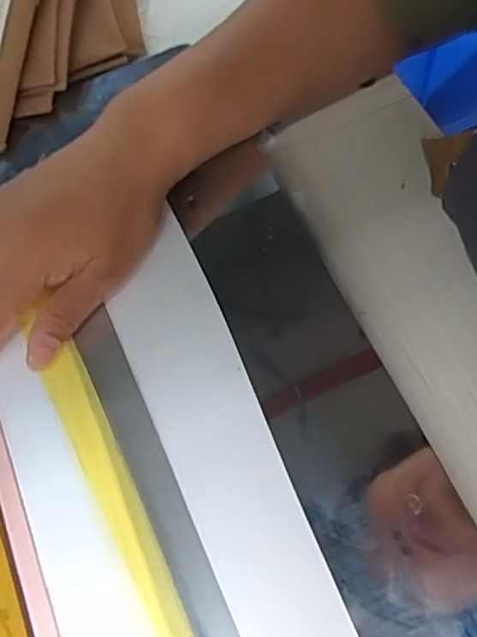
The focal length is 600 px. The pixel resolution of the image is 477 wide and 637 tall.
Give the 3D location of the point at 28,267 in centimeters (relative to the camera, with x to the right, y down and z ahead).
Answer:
(-10.6, -2.5, 31.0)

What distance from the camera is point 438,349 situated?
12.59 inches

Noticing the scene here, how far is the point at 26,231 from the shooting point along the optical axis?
310mm

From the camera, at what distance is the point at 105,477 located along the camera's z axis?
0.29 m

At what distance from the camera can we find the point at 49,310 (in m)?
0.31

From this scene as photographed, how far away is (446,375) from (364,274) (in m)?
0.07

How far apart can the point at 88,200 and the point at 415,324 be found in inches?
7.29

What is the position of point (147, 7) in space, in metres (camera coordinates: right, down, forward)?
(-0.068, -0.235, 0.475)

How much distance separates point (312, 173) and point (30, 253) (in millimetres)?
178

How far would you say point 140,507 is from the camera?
288 mm

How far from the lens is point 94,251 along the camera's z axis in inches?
12.35

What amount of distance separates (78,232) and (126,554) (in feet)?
0.52

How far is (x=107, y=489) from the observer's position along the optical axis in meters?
0.29

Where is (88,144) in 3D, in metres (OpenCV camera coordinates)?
(-0.080, -0.092, 0.331)

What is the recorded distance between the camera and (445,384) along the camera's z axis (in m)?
0.31

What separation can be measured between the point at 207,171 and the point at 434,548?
1.192ft

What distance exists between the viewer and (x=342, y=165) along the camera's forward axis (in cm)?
38.4
